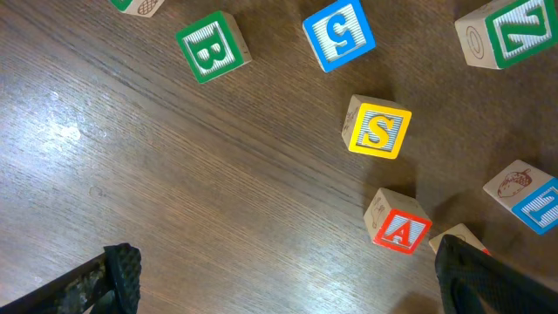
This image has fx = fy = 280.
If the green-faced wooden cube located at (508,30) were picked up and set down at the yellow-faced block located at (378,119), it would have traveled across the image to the left.
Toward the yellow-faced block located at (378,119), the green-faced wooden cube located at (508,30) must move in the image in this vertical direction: down.
